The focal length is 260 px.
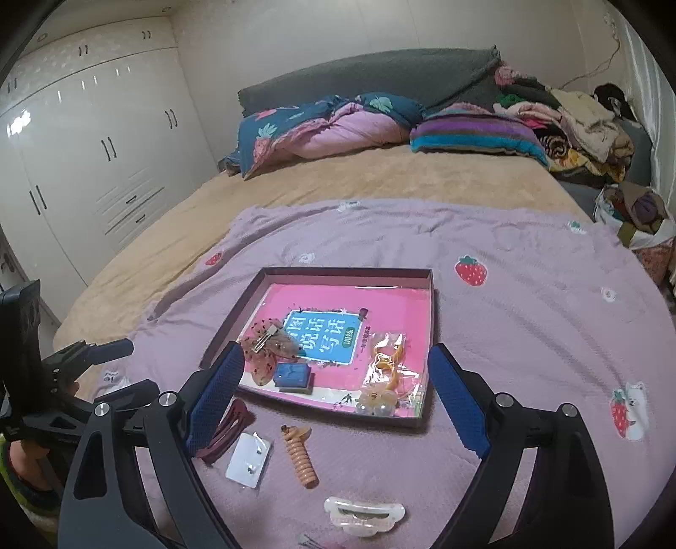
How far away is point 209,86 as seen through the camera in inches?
75.88

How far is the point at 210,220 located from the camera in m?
0.918

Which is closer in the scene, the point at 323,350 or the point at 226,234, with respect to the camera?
the point at 323,350

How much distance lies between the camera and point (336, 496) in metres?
0.195

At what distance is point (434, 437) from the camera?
0.734ft

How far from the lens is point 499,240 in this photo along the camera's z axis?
43.6cm

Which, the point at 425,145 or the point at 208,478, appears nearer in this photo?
the point at 208,478

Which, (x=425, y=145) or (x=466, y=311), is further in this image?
(x=425, y=145)

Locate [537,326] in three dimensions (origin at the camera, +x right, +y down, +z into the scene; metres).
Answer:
(0.279, 0.068, 0.275)

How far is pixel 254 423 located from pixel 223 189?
51.25 inches

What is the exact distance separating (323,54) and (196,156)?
169.9 cm

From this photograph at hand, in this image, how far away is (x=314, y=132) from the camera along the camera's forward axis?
3.707 feet

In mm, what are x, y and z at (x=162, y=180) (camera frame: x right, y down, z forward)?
(-1687, -939, 1979)

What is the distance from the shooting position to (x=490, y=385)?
0.805ft

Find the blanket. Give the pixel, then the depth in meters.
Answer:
[527, 320], 0.288 meters

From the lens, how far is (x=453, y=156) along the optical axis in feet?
2.921

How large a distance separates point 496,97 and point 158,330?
2.198 metres

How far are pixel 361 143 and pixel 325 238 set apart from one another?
82.0 centimetres
